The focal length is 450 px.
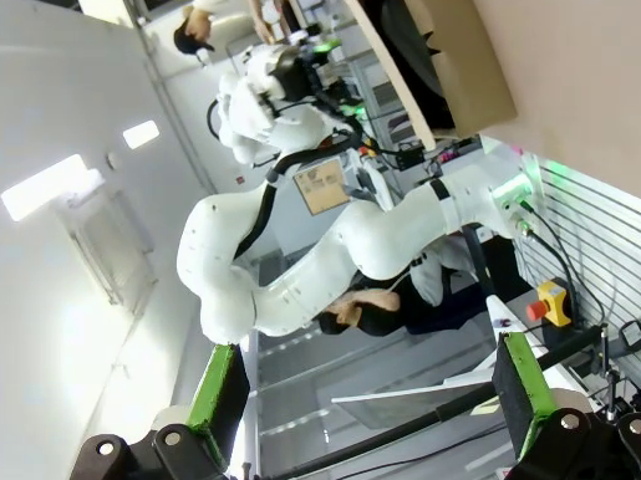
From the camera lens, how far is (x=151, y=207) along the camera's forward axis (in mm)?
3931

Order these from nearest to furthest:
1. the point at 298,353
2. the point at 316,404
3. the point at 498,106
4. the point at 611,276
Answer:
the point at 498,106, the point at 611,276, the point at 316,404, the point at 298,353

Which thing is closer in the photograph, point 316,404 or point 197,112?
point 316,404

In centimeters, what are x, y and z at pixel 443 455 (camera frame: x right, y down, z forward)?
(83.1, 149.0, 278.9)

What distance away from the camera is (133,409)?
235.2cm

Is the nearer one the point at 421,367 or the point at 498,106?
the point at 498,106

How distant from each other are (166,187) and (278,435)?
269.0cm

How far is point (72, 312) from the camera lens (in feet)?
7.251

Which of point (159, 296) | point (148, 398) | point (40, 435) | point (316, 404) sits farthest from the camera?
point (316, 404)

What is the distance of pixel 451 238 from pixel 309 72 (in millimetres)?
2568

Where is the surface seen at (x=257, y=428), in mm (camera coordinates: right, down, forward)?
(-580, 1683, 3786)

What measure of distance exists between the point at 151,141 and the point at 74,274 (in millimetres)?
2632

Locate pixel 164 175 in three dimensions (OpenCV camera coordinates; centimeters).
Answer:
(-166.5, -67.8, 461.2)

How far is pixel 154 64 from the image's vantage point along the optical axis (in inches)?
221.53

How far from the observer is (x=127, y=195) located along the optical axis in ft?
11.305

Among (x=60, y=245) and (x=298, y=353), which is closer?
(x=60, y=245)

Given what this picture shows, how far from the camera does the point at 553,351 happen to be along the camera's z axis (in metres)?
0.586

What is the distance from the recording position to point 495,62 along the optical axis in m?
0.516

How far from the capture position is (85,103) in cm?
332.3

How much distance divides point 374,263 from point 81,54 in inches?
156.99

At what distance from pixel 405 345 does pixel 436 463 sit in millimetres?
1420

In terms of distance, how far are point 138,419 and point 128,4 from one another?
5.281 m

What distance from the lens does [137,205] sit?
3.663 meters
